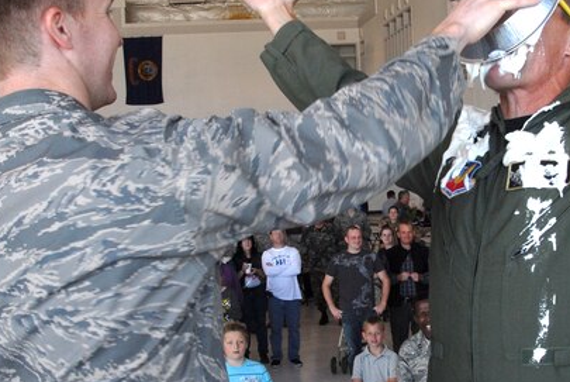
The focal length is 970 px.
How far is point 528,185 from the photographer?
196 cm

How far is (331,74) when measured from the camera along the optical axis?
7.43 feet

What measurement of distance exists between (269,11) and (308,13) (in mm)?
26161

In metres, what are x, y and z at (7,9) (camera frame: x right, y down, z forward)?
(-0.42, -0.28, 1.54)

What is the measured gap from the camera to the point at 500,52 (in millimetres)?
1974

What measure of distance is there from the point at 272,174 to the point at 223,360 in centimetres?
45

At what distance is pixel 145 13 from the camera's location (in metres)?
28.8

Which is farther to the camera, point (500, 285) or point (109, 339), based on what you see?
point (500, 285)

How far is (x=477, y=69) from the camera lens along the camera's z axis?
78.7 inches

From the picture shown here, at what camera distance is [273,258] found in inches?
444

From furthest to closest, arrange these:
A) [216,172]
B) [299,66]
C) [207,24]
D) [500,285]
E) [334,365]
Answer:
[207,24] → [334,365] → [299,66] → [500,285] → [216,172]

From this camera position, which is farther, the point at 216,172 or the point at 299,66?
the point at 299,66

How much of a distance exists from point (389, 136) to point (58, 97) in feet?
1.71

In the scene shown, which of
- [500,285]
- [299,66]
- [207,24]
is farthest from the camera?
[207,24]

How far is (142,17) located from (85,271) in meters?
28.0

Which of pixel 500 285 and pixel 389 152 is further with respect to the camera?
pixel 500 285

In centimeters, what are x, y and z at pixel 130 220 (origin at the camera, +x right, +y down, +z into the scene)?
(-22, 4, 140)

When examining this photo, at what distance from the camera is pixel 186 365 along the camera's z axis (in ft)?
4.94

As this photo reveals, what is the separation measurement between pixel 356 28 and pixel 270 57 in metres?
26.2

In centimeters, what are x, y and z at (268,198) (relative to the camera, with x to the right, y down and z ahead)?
(-2, 1, 138)

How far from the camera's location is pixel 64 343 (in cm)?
143

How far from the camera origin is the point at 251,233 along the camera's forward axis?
150 cm

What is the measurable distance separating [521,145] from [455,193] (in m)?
0.19
